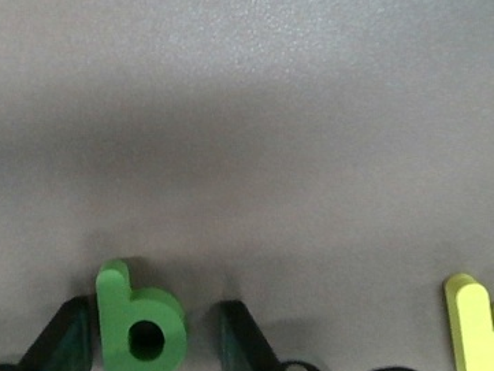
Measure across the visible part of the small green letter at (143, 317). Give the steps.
Actual span ≈ 2.3 cm
Edge pixels: (100, 322), (183, 314)
Apparent span = √((183 − 100)² + (322 − 314)²) = 83 px
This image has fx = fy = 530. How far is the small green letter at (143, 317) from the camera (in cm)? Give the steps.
Depth = focal length × actual span / apparent span = 530 × 2.3 / 83 = 14.7 cm
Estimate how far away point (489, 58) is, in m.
0.142
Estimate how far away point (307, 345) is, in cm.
15.3
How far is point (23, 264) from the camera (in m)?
0.152
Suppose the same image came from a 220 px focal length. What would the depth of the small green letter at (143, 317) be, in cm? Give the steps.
Depth = focal length × actual span / apparent span = 220 × 2.3 / 83 = 6.1 cm
